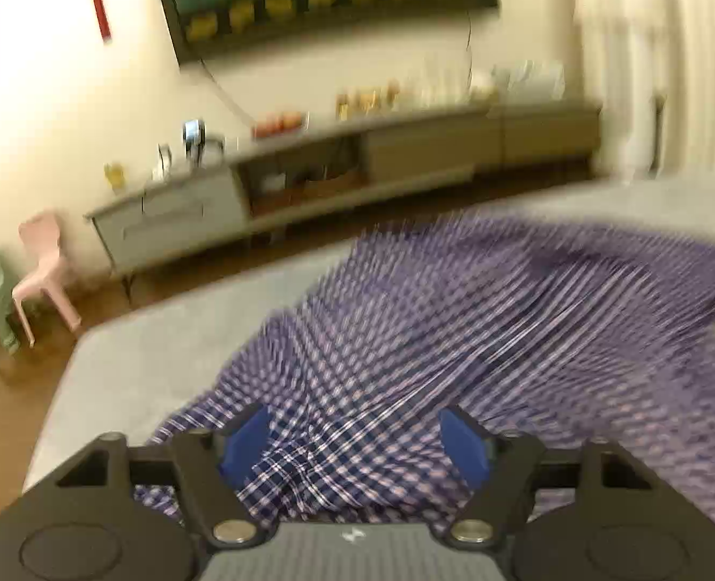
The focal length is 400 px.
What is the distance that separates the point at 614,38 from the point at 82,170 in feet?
8.215

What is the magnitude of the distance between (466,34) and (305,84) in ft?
2.545

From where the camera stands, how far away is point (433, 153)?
1474 mm

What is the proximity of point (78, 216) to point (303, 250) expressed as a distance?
114.4cm

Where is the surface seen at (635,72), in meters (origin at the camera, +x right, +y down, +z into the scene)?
(1.256, -1.023, 1.295)

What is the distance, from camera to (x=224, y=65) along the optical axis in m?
1.430

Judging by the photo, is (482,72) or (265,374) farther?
(482,72)

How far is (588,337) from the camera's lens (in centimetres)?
29.0

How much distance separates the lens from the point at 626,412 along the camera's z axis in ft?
0.742

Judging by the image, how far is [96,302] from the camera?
1633 mm

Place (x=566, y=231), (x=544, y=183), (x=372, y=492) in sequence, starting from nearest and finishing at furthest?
(x=372, y=492)
(x=566, y=231)
(x=544, y=183)

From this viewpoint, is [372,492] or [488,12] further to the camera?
[488,12]

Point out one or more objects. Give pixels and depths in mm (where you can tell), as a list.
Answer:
- grey table [148, 354]: 419 mm
- purple checked shirt [459, 343]

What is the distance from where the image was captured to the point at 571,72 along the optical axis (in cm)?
166.2

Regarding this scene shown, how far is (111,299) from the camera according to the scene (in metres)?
1.616

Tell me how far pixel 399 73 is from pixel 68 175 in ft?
5.183

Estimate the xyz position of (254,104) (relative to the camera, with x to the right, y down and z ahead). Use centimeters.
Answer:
(-43.4, -80.1, 154.8)

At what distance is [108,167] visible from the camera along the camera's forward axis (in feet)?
4.810
